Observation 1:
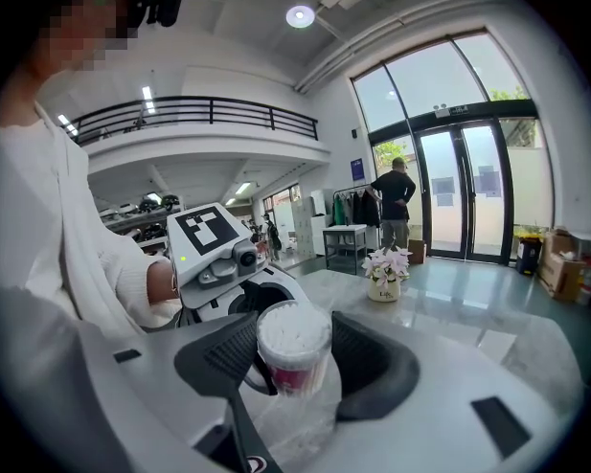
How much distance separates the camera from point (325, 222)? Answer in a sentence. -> The distance between the camera and point (325, 222) comes out to 10.9 feet.
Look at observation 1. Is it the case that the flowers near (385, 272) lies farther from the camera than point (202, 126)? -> No
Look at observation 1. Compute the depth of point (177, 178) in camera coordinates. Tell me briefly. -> The camera is separated from point (177, 178) by 9.0 feet.
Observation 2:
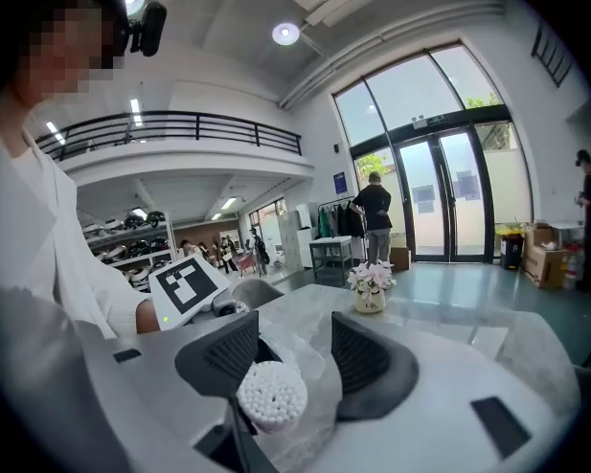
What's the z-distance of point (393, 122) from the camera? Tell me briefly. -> The z-distance from the camera to point (393, 122) is 7.1 feet.
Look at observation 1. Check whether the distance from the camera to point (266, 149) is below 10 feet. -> Yes
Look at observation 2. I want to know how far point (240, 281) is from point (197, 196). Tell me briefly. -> The distance separating point (240, 281) and point (197, 196) is roughly 11.9 feet.
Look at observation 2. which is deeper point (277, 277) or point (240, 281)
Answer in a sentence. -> Between point (277, 277) and point (240, 281), the more distant from the lens is point (277, 277).
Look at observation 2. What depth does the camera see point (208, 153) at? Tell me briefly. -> The depth of point (208, 153) is 6.7 feet.
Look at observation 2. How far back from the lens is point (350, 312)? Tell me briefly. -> The depth of point (350, 312) is 1.7 feet.
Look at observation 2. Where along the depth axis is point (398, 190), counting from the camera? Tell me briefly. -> The range from the camera to point (398, 190) is 8.1 feet.
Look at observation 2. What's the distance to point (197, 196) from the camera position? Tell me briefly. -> Point (197, 196) sits 11.1 feet from the camera.
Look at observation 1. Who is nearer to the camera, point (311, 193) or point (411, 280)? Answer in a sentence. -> Between point (311, 193) and point (411, 280), the one closer to the camera is point (411, 280).
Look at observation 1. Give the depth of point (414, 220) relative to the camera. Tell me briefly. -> Point (414, 220) has a depth from the camera of 7.7 feet.
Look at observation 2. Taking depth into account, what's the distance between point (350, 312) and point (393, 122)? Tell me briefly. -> From point (350, 312) to point (393, 122) it is 11.7 feet.
